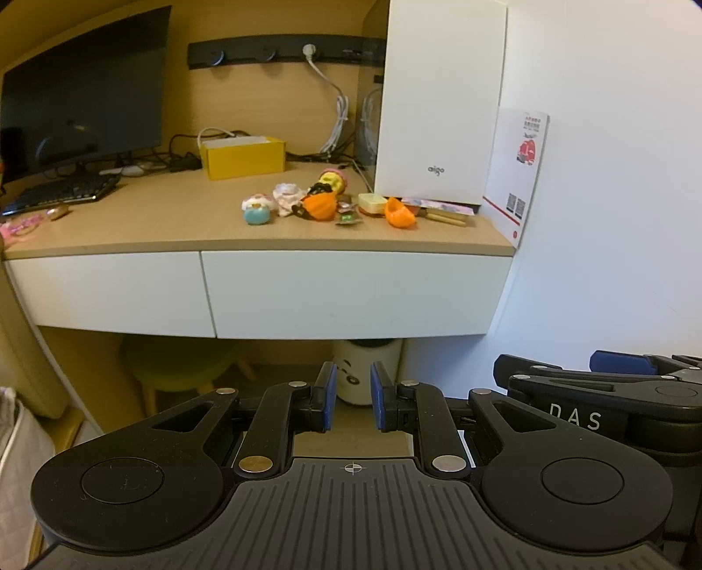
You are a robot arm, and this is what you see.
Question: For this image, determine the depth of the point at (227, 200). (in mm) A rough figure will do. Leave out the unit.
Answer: 526

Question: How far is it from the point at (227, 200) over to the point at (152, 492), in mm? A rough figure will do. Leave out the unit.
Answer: 554

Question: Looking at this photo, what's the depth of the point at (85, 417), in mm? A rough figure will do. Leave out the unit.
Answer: 595

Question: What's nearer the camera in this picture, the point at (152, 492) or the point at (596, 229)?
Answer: point at (152, 492)

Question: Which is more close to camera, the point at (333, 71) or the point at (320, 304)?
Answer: point at (320, 304)

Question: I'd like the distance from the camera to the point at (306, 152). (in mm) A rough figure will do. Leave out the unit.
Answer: 828

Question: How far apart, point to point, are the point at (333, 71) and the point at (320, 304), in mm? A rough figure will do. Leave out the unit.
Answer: 642

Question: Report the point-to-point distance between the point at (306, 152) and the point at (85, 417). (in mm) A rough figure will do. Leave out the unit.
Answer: 936

